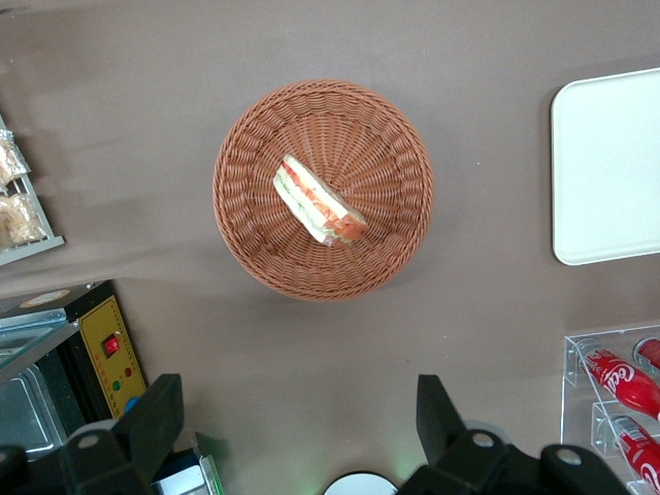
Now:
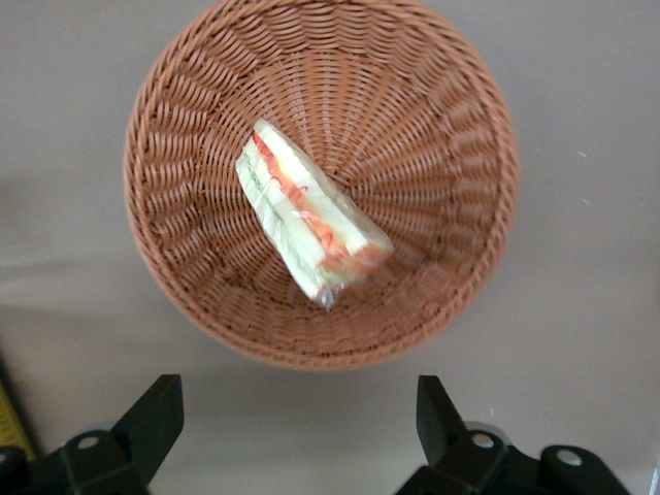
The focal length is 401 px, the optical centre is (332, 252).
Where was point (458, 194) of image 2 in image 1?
[404, 191]
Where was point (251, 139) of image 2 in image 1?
[281, 166]
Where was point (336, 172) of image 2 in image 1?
[331, 182]
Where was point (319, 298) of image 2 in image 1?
[324, 243]
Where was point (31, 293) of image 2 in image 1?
[146, 269]
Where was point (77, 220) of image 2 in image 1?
[176, 220]
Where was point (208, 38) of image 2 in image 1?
[259, 114]
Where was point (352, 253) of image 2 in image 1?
[340, 218]
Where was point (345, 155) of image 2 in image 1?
[336, 171]
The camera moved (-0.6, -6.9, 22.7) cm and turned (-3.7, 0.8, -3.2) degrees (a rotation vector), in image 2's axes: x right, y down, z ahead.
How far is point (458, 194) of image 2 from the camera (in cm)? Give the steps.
In image 1: (404, 191)
Lens distortion: small
With the camera's turn undone = (404, 191) rotated by (3.7, -0.8, 3.2) degrees = (403, 168)
Disparity in x = 403 - 458 = -55 px
Pixels from centre = 403 - 332 = 71 px
Depth = (focal length · move right - pixels from centre · move ahead) / disparity = (401 · (-0.6) - 71 · 22.7) / (-55) = (-240.6 - 1611.7) / (-55) = -1852.3 / (-55) = 33.7 cm
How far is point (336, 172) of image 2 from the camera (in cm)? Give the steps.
In image 1: (331, 182)
Lens distortion: small
With the camera's turn undone = (331, 182) rotated by (3.7, -0.8, 3.2) degrees = (330, 155)
Disparity in y = 155 - 172 = -17 px
Pixels from centre = 155 - 252 = -97 px
Depth = (focal length · move down - pixels from centre · move ahead) / disparity = (401 · (-6.9) - (-97) · 22.7) / (-17) = (-2766.9 - (-2201.9)) / (-17) = -565 / (-17) = 33.2 cm
